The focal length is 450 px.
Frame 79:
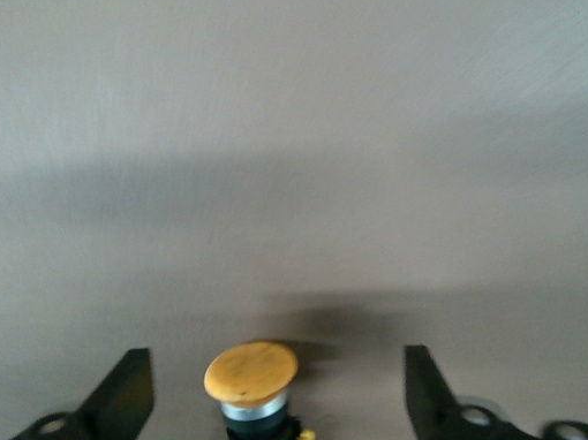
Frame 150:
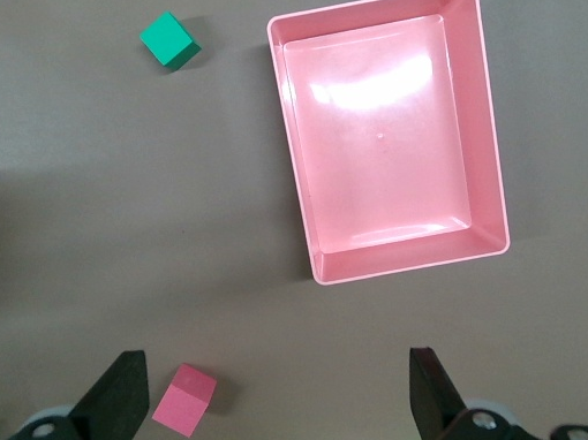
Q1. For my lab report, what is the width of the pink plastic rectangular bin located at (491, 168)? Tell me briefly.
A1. Close to 25.3 cm.

